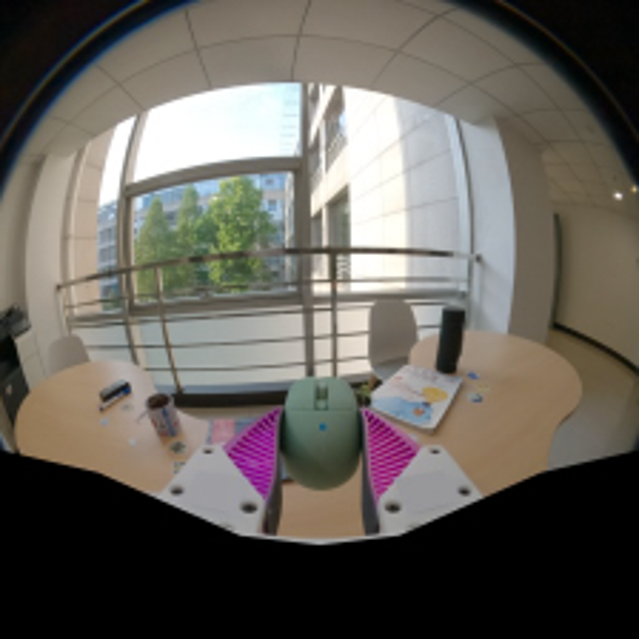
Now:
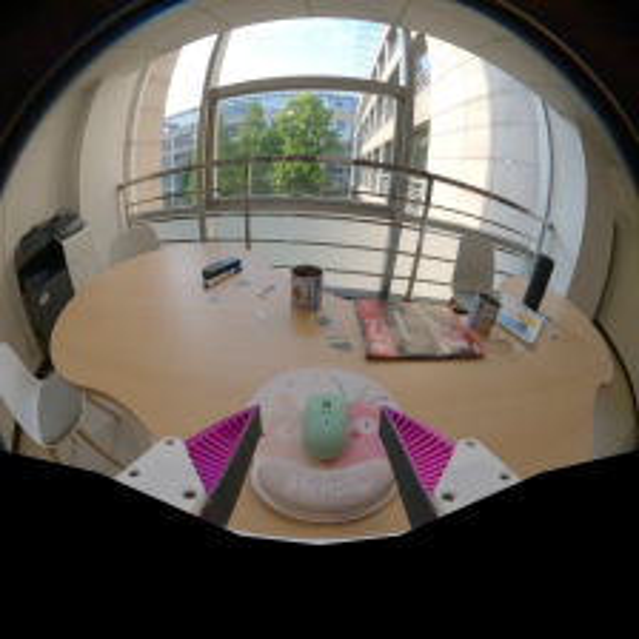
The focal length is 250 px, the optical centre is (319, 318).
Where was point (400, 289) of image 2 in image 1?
[325, 372]
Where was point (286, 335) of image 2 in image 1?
[145, 460]
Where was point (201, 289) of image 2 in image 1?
[97, 412]
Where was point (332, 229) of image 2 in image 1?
[245, 326]
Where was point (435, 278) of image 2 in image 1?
[356, 353]
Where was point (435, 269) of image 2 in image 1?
[354, 345]
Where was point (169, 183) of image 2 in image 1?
[97, 288]
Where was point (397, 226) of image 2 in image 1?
[309, 311]
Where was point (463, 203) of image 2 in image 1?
[375, 269]
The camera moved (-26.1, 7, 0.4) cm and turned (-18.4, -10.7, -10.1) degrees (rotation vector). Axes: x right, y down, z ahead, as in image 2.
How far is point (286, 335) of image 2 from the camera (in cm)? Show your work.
Same point in image 1: (145, 460)
Lens distortion: too large to triangulate
Depth by eye ≈ 48.6 cm
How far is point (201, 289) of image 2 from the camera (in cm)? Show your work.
Same point in image 1: (97, 412)
Lens distortion: too large to triangulate
Depth by eye ≈ 62.0 cm
